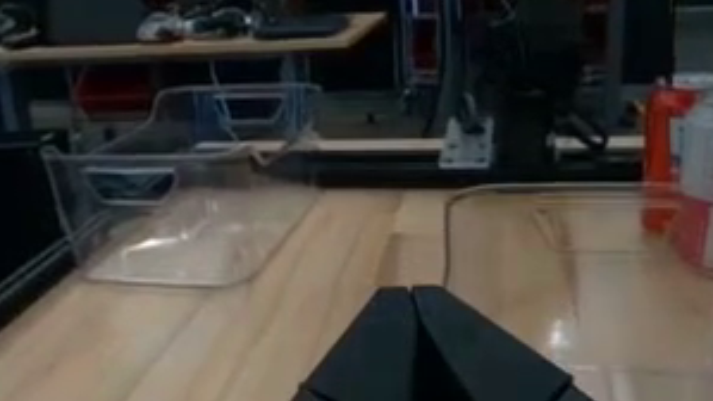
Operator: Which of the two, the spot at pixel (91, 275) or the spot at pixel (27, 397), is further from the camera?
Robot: the spot at pixel (91, 275)
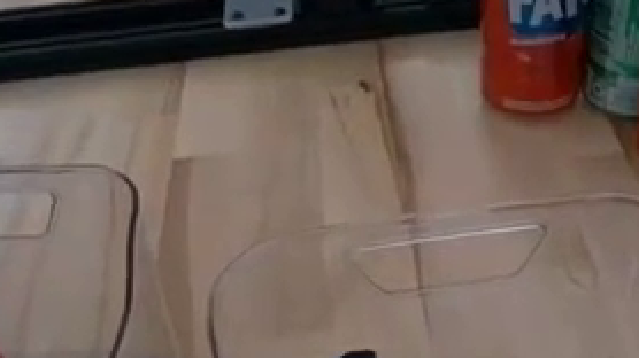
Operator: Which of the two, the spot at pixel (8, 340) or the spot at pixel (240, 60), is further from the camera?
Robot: the spot at pixel (240, 60)
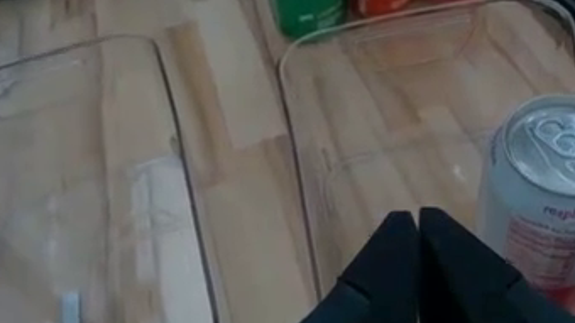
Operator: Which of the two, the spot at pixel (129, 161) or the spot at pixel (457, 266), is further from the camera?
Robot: the spot at pixel (129, 161)
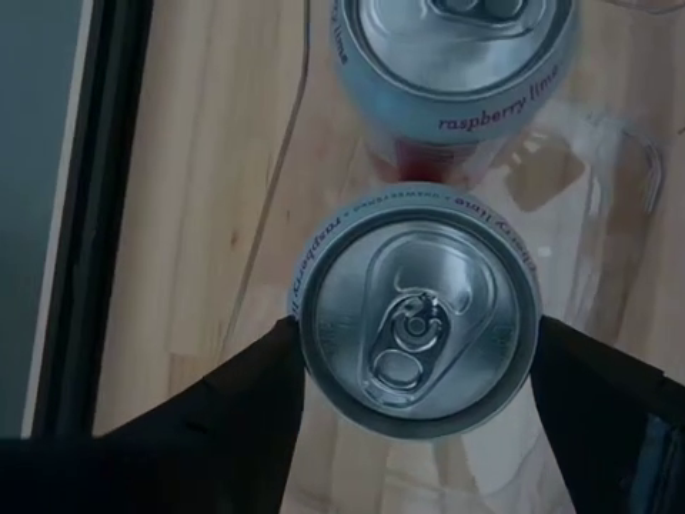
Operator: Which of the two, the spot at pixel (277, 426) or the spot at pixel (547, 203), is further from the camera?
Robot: the spot at pixel (547, 203)
